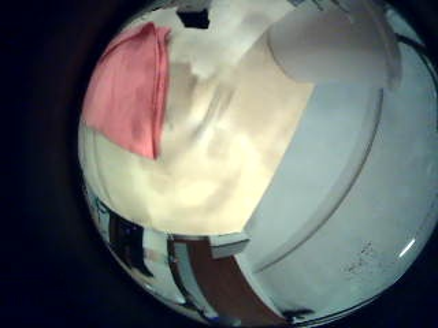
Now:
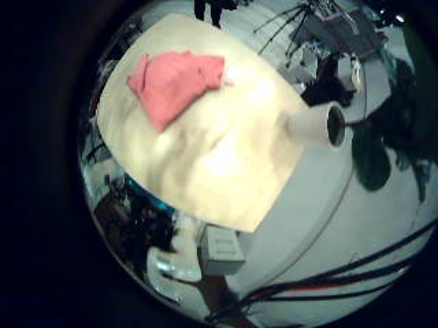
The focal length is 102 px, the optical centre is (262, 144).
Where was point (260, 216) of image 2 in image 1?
[245, 215]
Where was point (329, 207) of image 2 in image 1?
[342, 182]
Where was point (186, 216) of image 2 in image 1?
[148, 229]
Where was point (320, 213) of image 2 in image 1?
[331, 190]
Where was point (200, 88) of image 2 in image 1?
out of view
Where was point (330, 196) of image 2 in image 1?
[344, 167]
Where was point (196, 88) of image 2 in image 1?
out of view
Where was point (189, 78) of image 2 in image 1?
out of view
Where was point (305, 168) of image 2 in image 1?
[308, 128]
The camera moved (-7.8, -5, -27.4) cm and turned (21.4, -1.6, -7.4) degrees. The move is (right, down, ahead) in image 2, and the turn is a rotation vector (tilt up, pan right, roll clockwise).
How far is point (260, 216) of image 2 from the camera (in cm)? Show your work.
Same point in image 1: (245, 215)
Lens distortion: too large to triangulate
Depth: about 47.5 cm
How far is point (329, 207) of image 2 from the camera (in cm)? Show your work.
Same point in image 1: (342, 182)
Lens distortion: too large to triangulate
Depth: about 60.5 cm
